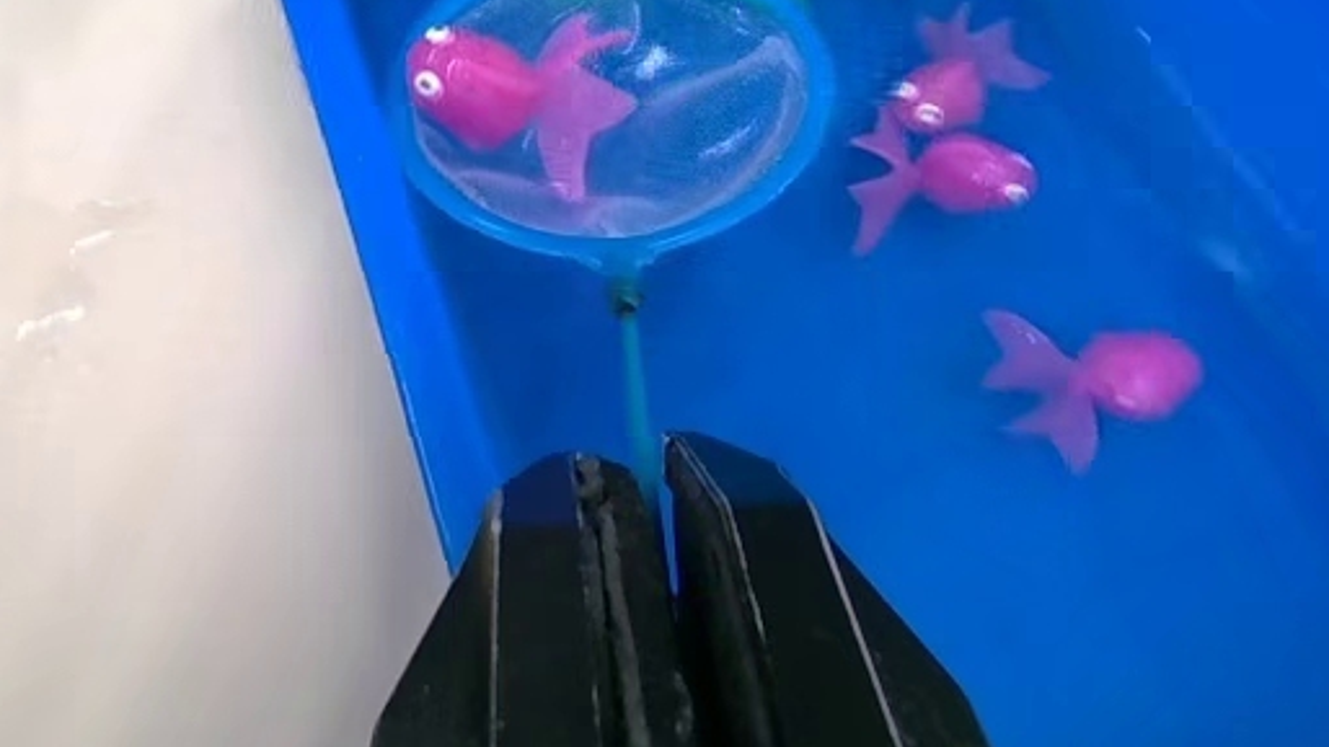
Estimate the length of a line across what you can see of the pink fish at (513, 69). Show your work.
True span: about 3.7 cm
Edges: (434, 26), (613, 124)
Apparent span = sqrt((613 - 434)^2 + (124 - 26)^2) = 204 px
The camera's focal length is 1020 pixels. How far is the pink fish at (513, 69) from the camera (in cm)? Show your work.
Distance = focal length * true span / apparent span = 1020 * 3.7 / 204 = 18.5 cm
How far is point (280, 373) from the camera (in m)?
0.233
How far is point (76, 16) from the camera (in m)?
0.292
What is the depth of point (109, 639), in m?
0.209
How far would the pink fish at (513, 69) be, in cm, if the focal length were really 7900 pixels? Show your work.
Distance = focal length * true span / apparent span = 7900 * 3.7 / 204 = 143.3 cm
